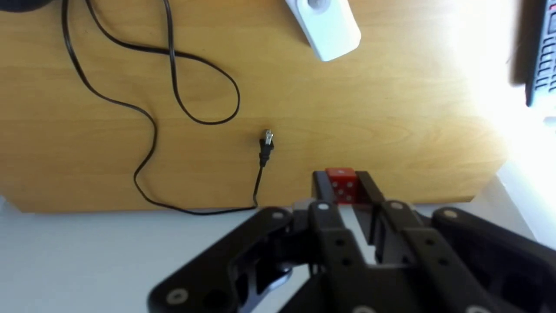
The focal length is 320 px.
the light-brown wooden table at (390, 108) depth:
40.9 cm.
est. distance the small red die at (344, 185) to the spot at pixel (499, 244):
7.0 cm.
shallower of the small red die at (344, 185) and the spot at pixel (499, 244):
The spot at pixel (499, 244).
farther one between the spot at pixel (167, 192) and the spot at pixel (117, 23):
The spot at pixel (167, 192).
the spot at pixel (87, 60) depth (from camera):
34.1 cm.
depth reading for the spot at pixel (249, 153):
46.7 cm.
the spot at pixel (505, 151) range from camera:
48.5 cm.
camera depth of the spot at pixel (175, 184):
52.2 cm.
